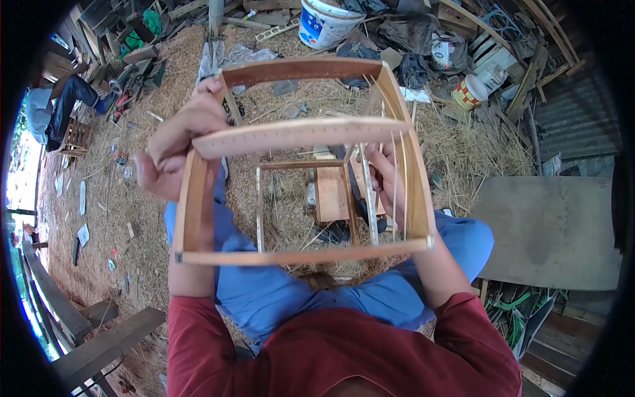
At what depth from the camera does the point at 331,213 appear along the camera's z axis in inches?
23.58

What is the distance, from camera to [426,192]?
0.499 feet

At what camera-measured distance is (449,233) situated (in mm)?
427

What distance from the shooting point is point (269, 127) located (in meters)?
0.15

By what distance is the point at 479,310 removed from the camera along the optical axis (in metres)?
0.22

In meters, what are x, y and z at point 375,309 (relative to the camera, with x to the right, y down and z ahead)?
(0.136, 0.257, 0.420)

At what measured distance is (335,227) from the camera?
784 millimetres

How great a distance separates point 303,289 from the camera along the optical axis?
45.5 centimetres

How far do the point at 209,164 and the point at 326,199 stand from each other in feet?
1.39

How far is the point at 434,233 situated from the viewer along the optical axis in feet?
0.47

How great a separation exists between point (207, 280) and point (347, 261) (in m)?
0.64

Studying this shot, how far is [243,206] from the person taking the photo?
2.587ft

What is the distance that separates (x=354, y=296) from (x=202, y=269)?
0.35 meters

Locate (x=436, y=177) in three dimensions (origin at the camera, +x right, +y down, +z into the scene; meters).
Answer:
(0.585, -0.116, 0.881)

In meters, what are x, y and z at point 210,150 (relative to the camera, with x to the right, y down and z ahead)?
(-0.097, -0.046, 0.160)
